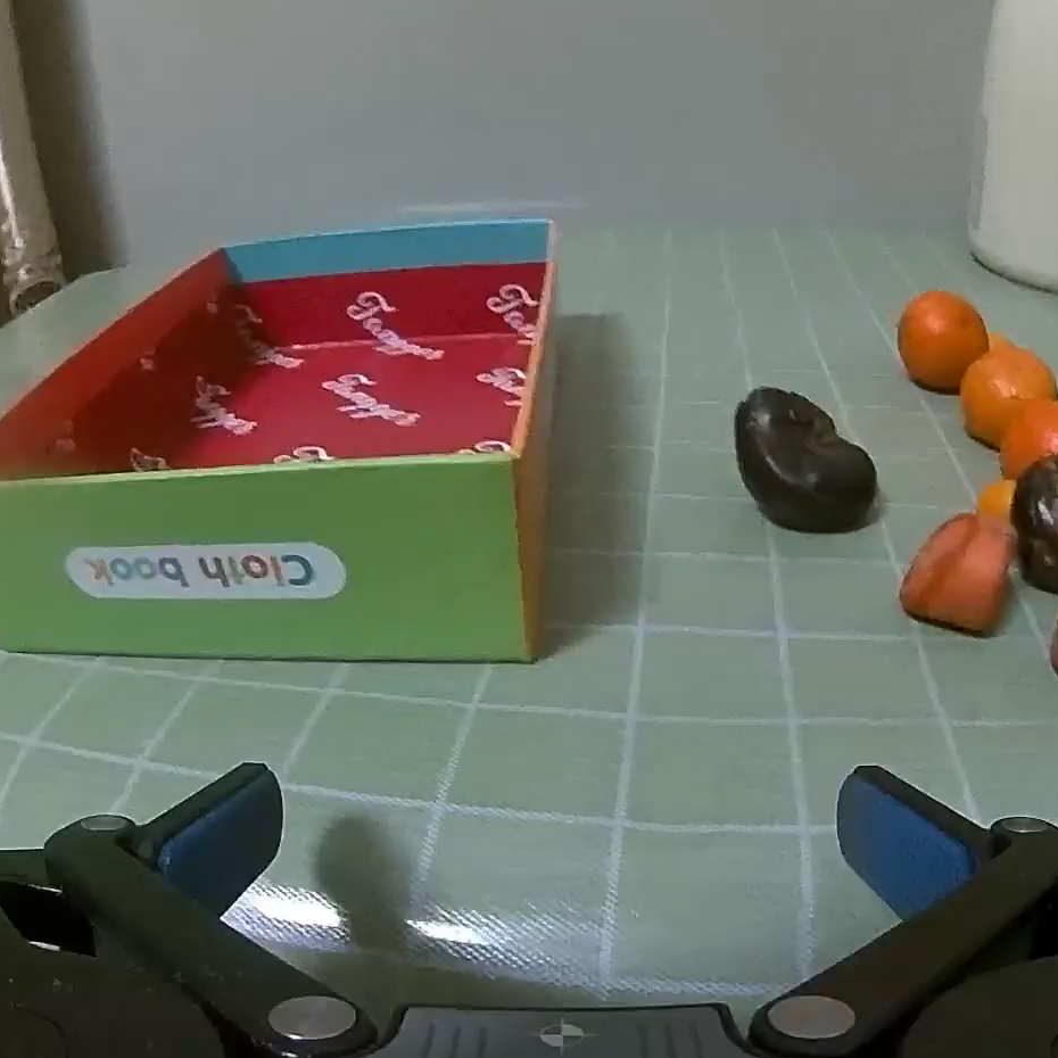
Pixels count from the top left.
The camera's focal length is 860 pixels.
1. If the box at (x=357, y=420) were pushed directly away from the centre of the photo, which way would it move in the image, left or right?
Left
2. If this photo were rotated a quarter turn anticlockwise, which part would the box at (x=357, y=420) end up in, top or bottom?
Bottom
